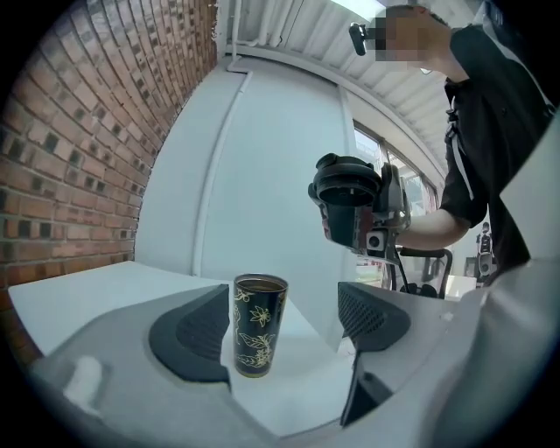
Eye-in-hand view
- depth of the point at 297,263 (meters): 0.73
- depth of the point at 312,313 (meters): 0.72
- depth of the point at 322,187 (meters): 0.15
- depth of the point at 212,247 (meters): 0.62
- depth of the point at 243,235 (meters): 0.67
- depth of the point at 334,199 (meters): 0.18
